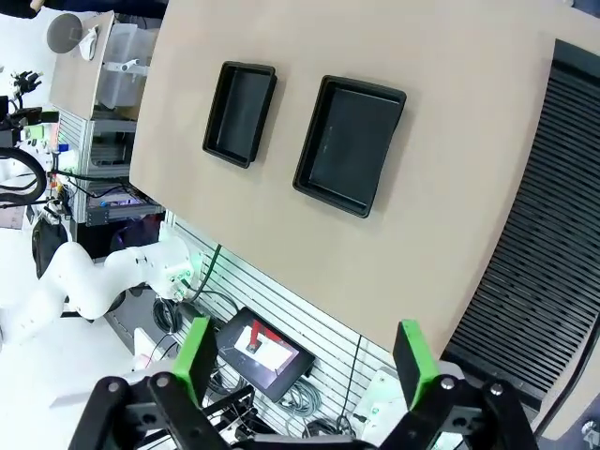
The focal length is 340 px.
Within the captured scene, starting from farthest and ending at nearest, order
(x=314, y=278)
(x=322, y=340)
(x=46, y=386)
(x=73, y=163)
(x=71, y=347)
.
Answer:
(x=71, y=347) > (x=46, y=386) > (x=73, y=163) > (x=322, y=340) > (x=314, y=278)

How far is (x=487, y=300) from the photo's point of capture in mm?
393

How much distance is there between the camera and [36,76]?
50.72 inches

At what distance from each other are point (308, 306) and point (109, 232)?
7.604 ft

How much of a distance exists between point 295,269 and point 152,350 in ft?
2.956

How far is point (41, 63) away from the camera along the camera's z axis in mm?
2048

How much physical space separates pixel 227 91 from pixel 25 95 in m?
2.835

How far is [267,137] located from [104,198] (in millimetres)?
1689

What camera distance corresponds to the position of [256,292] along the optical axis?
0.855 metres

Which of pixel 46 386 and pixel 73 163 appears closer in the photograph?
pixel 73 163

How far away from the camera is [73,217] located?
1.692 metres

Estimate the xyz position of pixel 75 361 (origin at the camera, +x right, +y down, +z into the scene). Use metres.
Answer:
(-2.150, 1.219, 2.542)

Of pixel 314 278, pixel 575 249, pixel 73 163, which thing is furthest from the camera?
pixel 73 163

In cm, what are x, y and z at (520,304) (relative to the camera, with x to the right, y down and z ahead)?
(29.1, 9.2, 36.8)

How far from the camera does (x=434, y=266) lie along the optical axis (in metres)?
0.453

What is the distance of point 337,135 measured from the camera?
0.516 meters

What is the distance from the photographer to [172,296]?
3.217 ft

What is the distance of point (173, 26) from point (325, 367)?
96.0 centimetres

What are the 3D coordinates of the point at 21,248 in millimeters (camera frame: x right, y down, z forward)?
(-2450, 129, 2215)

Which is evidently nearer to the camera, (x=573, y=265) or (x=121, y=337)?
(x=573, y=265)

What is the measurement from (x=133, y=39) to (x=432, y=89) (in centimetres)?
194.0

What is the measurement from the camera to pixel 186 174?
747 mm

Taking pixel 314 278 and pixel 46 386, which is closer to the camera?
pixel 314 278
